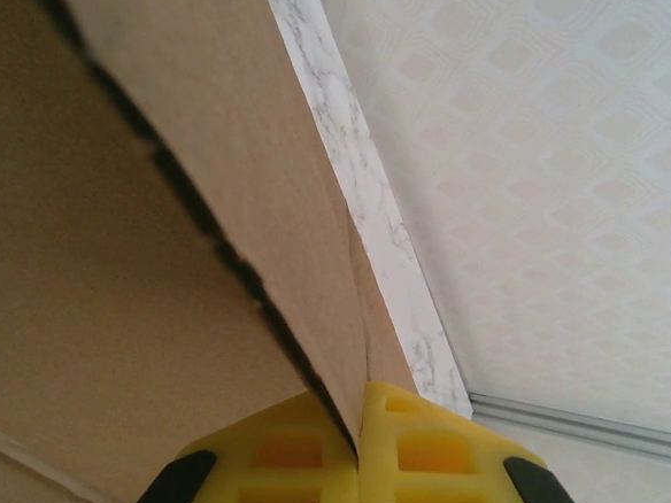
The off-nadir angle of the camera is 56 deg.
